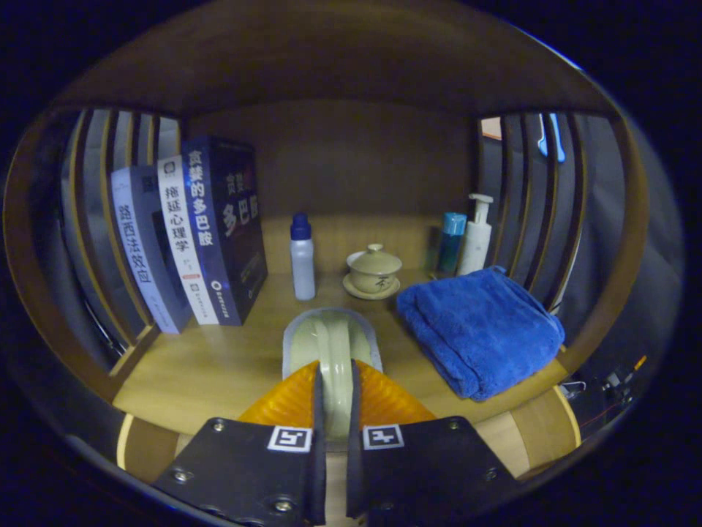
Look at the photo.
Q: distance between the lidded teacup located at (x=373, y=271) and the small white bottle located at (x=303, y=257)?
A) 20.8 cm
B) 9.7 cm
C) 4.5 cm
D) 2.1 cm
B
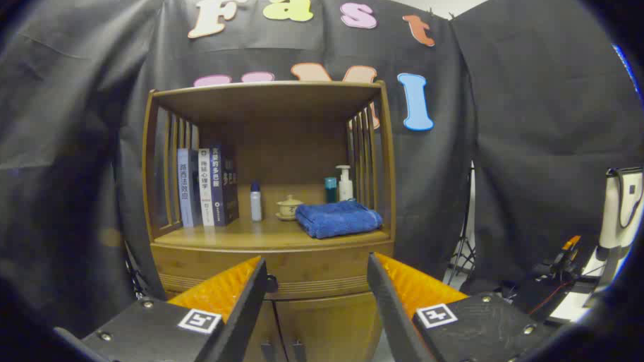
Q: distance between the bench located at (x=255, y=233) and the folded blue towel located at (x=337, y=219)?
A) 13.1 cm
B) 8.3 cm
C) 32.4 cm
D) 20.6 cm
D
